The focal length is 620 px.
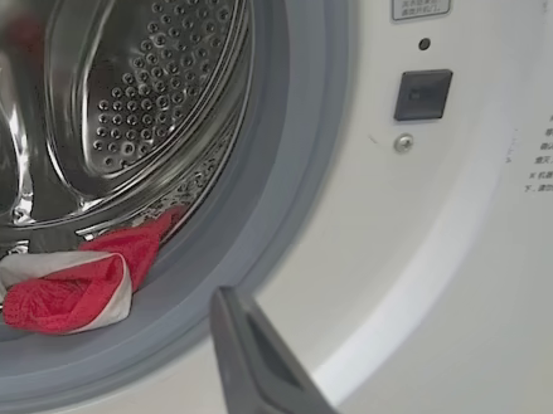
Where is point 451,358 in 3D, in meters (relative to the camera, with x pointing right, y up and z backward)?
(0.091, -0.082, -0.364)

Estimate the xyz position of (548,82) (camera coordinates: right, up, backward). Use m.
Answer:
(0.106, 0.050, -0.292)

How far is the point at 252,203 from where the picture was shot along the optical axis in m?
0.299

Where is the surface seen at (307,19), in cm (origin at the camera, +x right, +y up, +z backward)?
(1.1, 7.4, -26.2)

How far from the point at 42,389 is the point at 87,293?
6.0 centimetres

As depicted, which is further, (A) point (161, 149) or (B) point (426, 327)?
(A) point (161, 149)

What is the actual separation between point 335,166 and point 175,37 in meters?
0.342

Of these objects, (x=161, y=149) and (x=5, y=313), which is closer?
(x=5, y=313)

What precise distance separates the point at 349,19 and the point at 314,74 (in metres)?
0.025

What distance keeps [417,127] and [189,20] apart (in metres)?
0.346

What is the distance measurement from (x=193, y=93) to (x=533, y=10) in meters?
0.385

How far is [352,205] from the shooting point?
0.313 meters

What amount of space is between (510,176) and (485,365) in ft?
0.383

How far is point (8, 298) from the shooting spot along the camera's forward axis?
12.64 inches

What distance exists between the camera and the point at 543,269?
0.345 metres

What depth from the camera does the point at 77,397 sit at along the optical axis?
320 millimetres

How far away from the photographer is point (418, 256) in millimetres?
322

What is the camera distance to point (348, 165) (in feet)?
1.001

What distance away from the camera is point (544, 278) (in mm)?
348

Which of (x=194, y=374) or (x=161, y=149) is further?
(x=161, y=149)

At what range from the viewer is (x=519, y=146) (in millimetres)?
303
